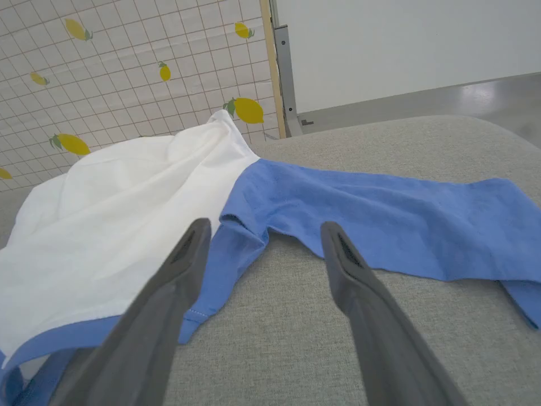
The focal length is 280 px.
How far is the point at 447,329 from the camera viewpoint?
18.0 cm

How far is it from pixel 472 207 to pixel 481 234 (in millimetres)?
40

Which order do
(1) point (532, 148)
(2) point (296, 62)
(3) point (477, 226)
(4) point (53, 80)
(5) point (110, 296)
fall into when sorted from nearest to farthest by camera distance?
(5) point (110, 296) < (3) point (477, 226) < (1) point (532, 148) < (4) point (53, 80) < (2) point (296, 62)

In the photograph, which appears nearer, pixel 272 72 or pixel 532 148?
pixel 532 148

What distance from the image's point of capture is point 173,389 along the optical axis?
168 mm

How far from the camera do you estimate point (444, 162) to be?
0.305 metres

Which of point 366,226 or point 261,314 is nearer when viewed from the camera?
point 261,314

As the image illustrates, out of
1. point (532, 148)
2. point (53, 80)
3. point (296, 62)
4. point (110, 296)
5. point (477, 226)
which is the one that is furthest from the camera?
point (296, 62)

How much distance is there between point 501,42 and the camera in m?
0.890

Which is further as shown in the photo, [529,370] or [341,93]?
[341,93]

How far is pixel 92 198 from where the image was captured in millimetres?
266

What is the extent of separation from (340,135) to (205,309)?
0.284 meters

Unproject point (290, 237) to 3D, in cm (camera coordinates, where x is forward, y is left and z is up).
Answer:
(24.2, -1.7, -3.0)

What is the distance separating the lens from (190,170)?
284 millimetres

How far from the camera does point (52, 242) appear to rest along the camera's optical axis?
0.738 feet

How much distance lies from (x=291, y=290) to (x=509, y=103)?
1209 mm

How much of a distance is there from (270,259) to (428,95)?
108.8cm

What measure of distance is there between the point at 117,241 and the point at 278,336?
0.164m

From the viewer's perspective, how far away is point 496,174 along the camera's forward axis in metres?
0.285

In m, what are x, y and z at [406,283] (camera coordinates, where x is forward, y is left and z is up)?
(0.203, -0.097, -0.058)

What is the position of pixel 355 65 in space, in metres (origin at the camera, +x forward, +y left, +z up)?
(0.916, -0.279, 0.452)

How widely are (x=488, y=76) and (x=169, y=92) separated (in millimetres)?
1066

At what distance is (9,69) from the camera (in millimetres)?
683
